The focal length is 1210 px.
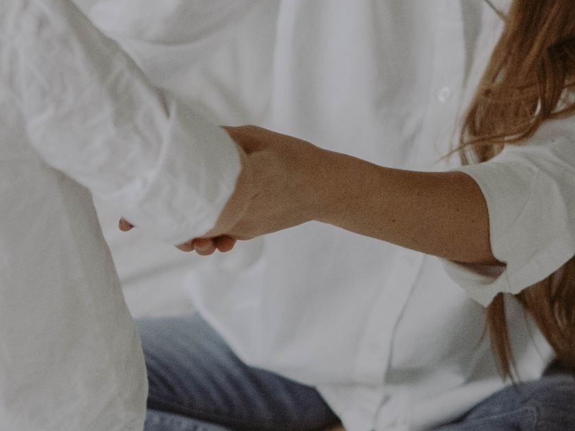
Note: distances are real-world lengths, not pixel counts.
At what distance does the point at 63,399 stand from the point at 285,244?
550 mm

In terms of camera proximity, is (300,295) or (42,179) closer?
(42,179)

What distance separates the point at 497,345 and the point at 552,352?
0.21 ft

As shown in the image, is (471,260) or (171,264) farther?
(171,264)

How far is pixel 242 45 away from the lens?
172 cm

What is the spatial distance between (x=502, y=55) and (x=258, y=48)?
26.9 inches

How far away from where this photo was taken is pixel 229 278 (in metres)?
1.35

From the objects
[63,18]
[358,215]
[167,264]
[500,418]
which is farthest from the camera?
[167,264]

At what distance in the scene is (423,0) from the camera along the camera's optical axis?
3.92 ft

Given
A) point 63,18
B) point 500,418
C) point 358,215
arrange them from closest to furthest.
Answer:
point 63,18 → point 358,215 → point 500,418

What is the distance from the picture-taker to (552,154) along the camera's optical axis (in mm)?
970

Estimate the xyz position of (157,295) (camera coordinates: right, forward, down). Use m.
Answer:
(-0.16, 1.49, 0.10)

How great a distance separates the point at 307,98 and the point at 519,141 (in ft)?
0.91

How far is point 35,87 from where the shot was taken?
0.62 metres

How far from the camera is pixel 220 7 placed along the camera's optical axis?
1.25 m

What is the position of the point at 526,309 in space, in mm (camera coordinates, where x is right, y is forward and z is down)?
(225, 1193, 88)

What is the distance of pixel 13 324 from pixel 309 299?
589mm

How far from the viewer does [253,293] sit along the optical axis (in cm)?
132

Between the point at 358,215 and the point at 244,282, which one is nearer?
the point at 358,215

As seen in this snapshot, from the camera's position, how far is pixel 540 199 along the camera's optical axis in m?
0.93

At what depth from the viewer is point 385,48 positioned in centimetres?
118

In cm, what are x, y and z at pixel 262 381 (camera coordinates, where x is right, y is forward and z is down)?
(-3, 130, 18)

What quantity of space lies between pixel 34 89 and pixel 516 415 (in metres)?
0.69
